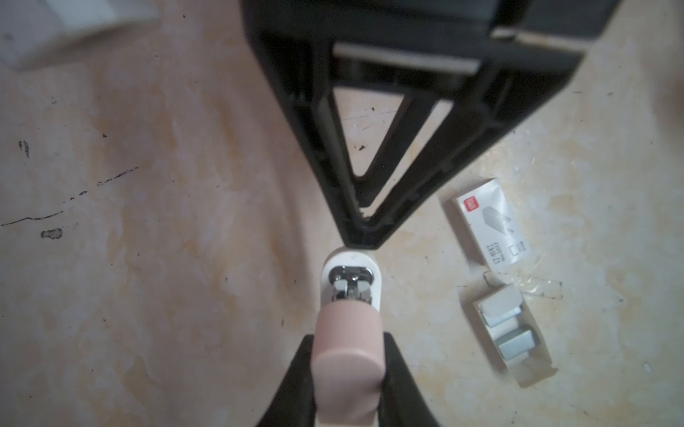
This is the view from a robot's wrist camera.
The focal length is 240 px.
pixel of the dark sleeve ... not visible
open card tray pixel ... (534,369)
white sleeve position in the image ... (492,225)
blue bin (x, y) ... can't see any blue bin
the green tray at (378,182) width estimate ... not in view
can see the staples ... yes
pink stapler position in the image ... (347,343)
